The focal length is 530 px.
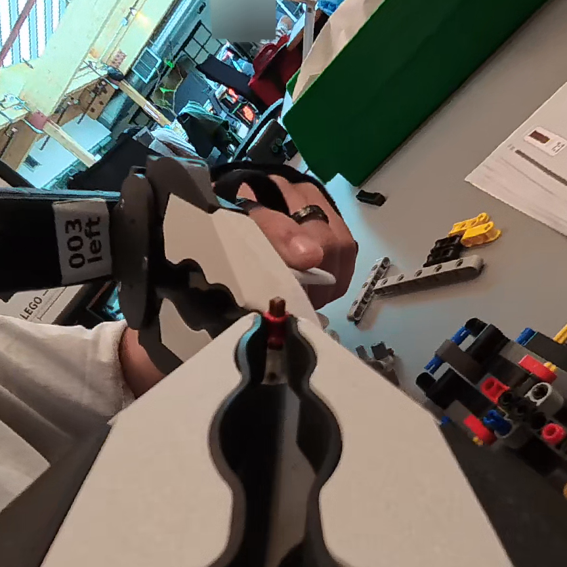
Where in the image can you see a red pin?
(275, 308)

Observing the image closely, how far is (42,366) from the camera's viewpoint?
0.454 m

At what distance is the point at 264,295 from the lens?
0.168 m

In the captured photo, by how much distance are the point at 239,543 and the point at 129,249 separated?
0.210 meters

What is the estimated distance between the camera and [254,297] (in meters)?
0.168

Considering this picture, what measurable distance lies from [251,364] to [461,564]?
0.064m

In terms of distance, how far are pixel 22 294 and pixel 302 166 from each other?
1.542 feet

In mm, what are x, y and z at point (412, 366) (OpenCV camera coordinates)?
(69, 46, 281)

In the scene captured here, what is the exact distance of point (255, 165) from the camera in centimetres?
29.0

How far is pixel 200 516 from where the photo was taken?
0.238 feet

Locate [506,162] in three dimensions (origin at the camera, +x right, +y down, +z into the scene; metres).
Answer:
(0.140, -0.072, 0.353)

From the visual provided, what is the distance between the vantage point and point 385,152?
55.1 cm

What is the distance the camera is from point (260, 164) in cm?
28.9

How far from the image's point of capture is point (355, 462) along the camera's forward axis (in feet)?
0.271
